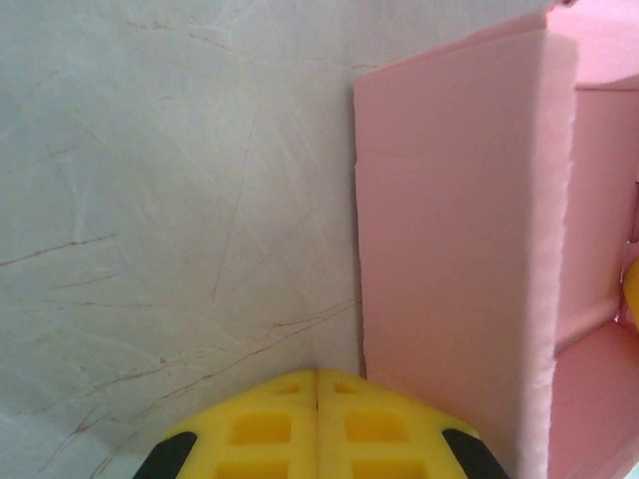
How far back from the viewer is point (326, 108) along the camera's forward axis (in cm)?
7.7

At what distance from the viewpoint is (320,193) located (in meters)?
0.081

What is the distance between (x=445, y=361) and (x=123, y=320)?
0.183ft

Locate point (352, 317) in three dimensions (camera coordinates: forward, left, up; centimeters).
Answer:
(9.3, -0.9, -1.8)

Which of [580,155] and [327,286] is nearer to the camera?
[327,286]

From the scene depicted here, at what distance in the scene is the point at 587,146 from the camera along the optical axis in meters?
0.132

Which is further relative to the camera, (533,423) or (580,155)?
(580,155)

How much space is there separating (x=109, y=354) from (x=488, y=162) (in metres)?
0.067

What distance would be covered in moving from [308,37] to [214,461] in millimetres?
73

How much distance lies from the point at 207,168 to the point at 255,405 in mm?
43

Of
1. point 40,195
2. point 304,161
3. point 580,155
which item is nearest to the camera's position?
point 40,195

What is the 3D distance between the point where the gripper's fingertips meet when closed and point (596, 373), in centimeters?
11.4

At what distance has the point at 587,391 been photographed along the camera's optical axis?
132 millimetres

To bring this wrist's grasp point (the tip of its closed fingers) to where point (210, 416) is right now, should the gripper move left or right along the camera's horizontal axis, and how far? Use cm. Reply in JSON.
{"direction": "left", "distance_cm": 1.9}

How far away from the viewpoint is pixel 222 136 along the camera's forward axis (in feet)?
0.223

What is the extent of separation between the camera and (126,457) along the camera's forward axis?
2.80 inches

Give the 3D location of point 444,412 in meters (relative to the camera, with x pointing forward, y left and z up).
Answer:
(0.071, -0.024, -0.031)

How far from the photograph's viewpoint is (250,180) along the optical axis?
7.2 centimetres

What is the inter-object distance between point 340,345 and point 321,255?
0.078 ft

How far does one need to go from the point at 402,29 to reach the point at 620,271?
156 millimetres

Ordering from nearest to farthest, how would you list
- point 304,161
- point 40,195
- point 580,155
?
point 40,195, point 304,161, point 580,155

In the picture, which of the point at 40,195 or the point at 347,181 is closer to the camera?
the point at 40,195

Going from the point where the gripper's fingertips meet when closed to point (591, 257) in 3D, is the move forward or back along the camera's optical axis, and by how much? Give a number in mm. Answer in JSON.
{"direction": "forward", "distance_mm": 59}

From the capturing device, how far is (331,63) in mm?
76

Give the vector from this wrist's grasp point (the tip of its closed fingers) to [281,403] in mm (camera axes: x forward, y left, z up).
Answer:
(-21, 7, 5)

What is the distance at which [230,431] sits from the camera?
0.215ft

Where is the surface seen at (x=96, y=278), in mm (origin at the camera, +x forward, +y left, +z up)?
(62, 35, -6)
